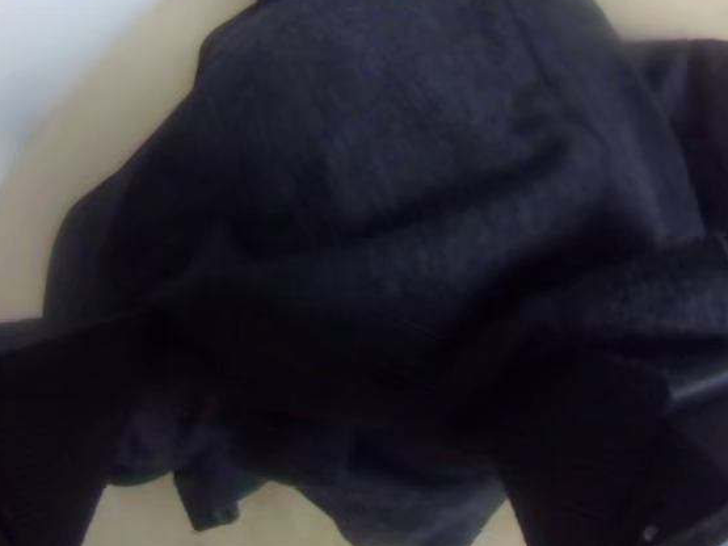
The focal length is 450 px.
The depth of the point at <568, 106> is 84 mm.
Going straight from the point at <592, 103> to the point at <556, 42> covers 17 mm.
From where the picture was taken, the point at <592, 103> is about 83 mm away.
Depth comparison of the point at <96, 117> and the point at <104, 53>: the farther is the point at <104, 53>.
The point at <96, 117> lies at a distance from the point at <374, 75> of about 299 mm.
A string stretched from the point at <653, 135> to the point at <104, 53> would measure 573 mm.
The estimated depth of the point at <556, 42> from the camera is 86 mm.
